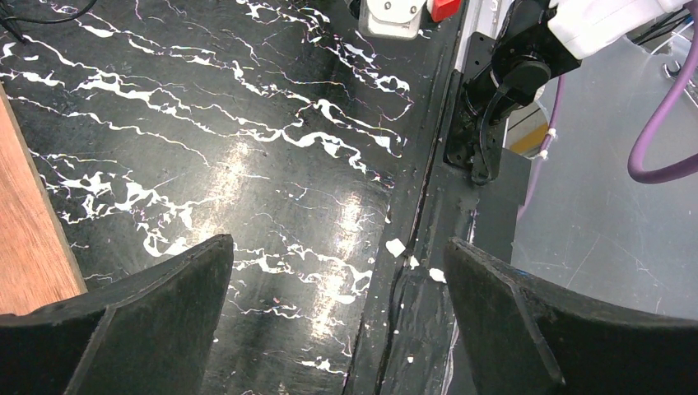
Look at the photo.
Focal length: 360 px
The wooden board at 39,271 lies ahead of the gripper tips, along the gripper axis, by 5.5 cm.
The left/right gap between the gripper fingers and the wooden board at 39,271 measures 24.2 cm to the left.
